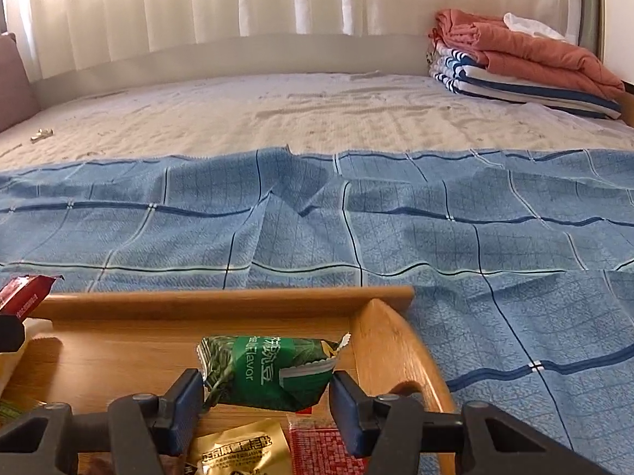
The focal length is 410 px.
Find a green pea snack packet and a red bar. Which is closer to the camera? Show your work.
Green pea snack packet: at (269, 377), depth ≈ 13.3 cm
Red bar: at (16, 302), depth ≈ 18.5 cm
Compare the depths: 13.3 < 18.5
Closer to the camera: green pea snack packet
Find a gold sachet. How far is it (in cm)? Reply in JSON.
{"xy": [236, 452], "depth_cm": 17.6}
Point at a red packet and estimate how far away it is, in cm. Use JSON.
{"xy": [320, 452], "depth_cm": 16.9}
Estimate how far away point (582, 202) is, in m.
0.377
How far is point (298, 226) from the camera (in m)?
0.332
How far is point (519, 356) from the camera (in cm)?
21.2
